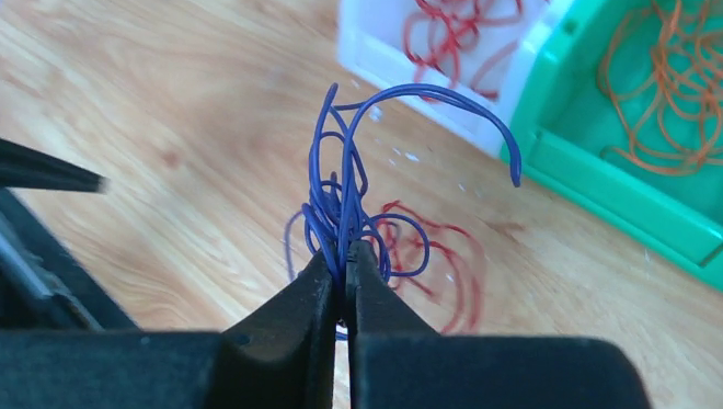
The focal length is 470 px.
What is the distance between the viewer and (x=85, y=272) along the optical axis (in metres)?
0.39

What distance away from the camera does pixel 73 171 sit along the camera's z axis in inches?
6.52

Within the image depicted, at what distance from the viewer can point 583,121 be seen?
26.4 centimetres

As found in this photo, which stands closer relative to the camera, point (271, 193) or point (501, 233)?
point (501, 233)

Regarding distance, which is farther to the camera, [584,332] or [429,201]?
[429,201]

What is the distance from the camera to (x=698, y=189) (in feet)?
0.78

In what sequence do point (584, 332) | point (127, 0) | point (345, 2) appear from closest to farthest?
point (584, 332)
point (345, 2)
point (127, 0)

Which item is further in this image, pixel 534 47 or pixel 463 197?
pixel 463 197

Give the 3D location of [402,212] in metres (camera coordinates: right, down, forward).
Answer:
(0.026, 0.005, 0.299)

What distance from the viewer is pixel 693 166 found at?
238 mm

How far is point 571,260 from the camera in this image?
25.8cm

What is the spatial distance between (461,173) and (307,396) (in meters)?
0.25

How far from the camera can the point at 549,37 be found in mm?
206

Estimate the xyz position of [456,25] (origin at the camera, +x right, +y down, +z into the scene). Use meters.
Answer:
(0.062, -0.116, 0.302)

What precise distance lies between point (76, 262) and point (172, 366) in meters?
0.43

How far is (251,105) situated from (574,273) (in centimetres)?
25.2

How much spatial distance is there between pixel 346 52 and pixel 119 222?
23.6 cm

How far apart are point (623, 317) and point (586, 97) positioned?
12.2 cm

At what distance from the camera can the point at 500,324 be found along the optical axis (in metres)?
0.27

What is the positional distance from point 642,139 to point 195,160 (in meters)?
0.30

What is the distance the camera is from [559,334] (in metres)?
0.25

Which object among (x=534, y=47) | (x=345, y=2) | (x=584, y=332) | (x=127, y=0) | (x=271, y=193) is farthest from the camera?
(x=127, y=0)

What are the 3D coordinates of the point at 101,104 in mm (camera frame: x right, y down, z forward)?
(-233, -90, 419)
